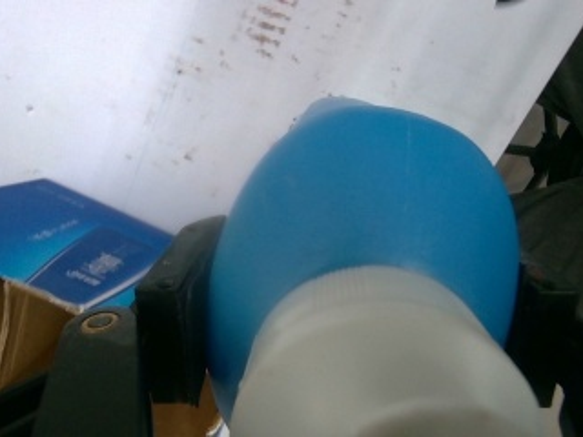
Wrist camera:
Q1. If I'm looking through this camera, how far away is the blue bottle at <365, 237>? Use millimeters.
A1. Roughly 72 mm.

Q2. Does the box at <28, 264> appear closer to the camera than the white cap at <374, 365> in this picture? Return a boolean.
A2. False

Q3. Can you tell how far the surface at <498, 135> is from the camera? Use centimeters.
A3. Roughly 35.3 cm.

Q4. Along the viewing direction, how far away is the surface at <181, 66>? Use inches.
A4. Roughly 14.0 in.

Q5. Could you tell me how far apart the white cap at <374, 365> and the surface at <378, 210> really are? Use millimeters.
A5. Roughly 32 mm.

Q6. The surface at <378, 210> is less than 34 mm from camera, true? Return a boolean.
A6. False

